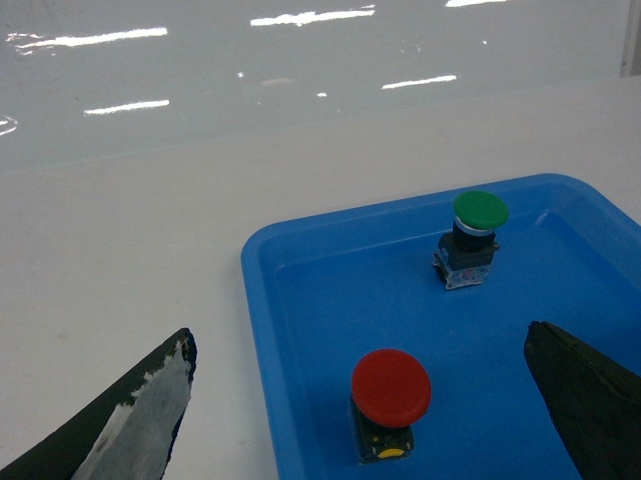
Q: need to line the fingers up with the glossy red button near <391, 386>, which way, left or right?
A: Right.
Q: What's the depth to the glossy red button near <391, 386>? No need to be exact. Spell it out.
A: Nineteen centimetres.
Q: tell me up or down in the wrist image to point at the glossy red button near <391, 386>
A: Down.
